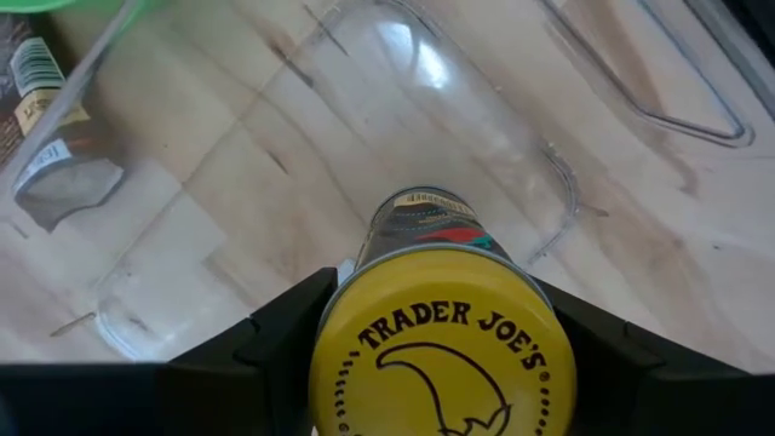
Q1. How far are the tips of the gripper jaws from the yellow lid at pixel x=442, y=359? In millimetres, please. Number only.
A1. 42

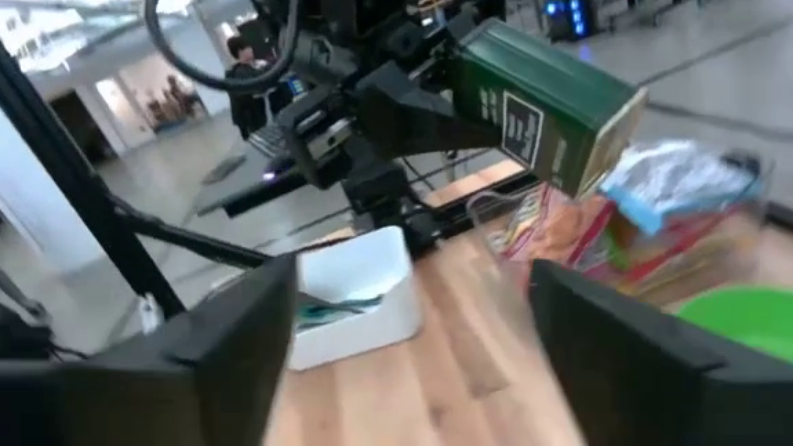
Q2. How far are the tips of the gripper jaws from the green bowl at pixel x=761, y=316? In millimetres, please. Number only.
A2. 391

